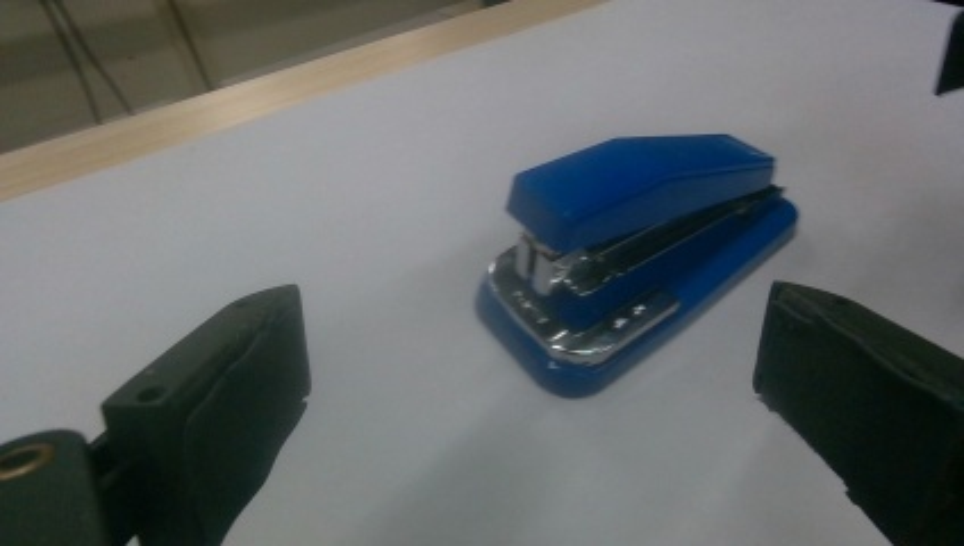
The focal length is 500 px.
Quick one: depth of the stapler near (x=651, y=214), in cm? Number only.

14.7

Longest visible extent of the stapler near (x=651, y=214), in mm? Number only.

115

